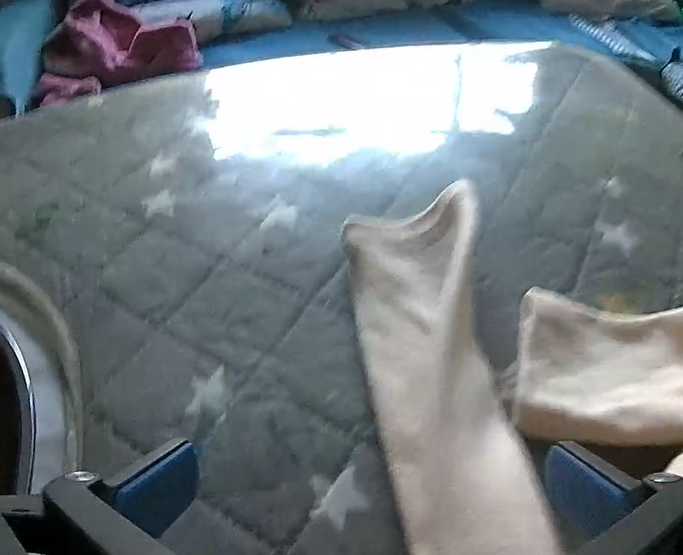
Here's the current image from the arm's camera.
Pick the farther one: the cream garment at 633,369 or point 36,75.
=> point 36,75
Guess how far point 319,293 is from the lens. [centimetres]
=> 26.4cm
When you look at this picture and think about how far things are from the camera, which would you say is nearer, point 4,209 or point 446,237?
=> point 446,237
